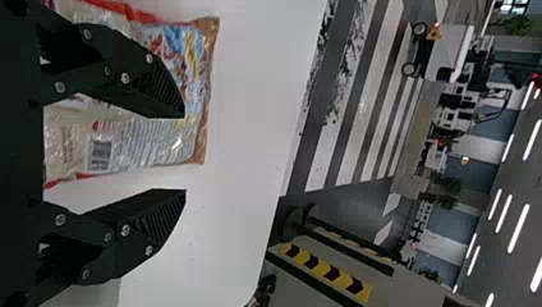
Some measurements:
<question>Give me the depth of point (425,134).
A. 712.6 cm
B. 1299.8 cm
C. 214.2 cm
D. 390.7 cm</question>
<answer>A</answer>
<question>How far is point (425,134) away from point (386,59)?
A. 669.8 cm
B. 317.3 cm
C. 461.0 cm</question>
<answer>C</answer>
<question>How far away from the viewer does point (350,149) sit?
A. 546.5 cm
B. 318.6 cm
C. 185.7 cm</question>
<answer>B</answer>
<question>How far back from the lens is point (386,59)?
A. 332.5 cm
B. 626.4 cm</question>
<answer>A</answer>
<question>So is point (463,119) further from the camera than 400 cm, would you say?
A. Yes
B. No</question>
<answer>A</answer>
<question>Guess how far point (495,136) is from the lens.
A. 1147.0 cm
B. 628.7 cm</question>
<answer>A</answer>
